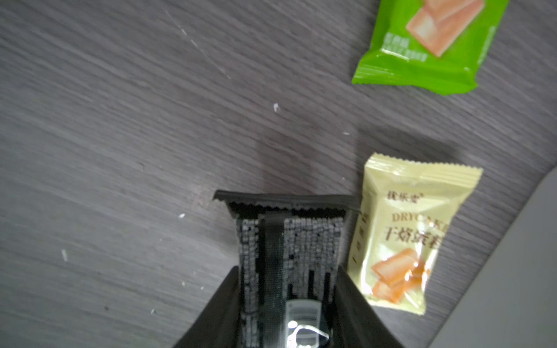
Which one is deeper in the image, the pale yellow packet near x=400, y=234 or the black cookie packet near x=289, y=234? pale yellow packet
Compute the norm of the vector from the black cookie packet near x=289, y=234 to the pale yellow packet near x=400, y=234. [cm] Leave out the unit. 6.6
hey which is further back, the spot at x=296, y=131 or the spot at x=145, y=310 spot at x=145, y=310
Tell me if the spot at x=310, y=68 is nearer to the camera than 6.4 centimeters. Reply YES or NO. NO.
